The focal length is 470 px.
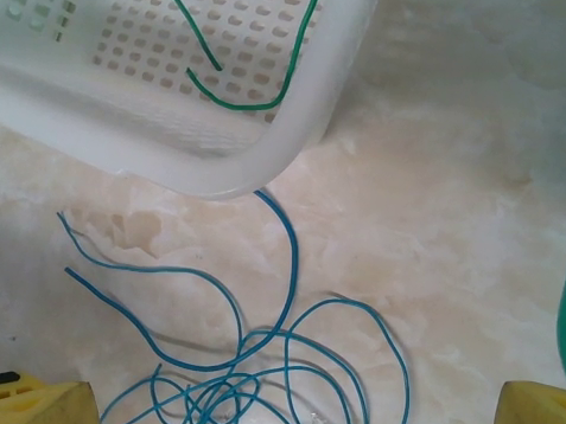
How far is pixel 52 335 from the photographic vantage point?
31.2 cm

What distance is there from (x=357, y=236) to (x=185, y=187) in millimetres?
110

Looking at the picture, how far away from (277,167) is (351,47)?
4.5cm

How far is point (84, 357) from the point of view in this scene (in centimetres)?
29.9

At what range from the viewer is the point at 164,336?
0.279 meters

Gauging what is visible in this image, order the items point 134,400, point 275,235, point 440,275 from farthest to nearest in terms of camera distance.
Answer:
1. point 134,400
2. point 275,235
3. point 440,275

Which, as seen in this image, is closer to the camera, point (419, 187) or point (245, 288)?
point (419, 187)

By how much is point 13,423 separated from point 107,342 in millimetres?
237

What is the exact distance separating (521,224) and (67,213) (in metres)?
0.279

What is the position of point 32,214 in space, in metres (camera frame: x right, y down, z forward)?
(-0.178, 0.002, 0.334)

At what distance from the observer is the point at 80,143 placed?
0.180m

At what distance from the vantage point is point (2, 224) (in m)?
0.344

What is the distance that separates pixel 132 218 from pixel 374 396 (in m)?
0.181

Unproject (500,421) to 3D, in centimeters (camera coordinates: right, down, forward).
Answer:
(4.3, 4.2, 9.0)

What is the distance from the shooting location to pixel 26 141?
34.5 cm

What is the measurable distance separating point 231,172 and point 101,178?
192 millimetres

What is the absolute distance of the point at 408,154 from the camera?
23.6 centimetres

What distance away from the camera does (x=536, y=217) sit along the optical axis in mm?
209

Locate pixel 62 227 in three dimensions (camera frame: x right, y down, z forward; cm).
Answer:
(-15.1, 1.1, 32.1)

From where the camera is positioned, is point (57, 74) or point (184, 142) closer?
point (184, 142)

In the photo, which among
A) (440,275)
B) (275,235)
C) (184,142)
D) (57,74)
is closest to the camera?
(184,142)

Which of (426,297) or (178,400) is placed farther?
(178,400)

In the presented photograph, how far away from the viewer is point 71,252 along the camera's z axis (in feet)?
1.033
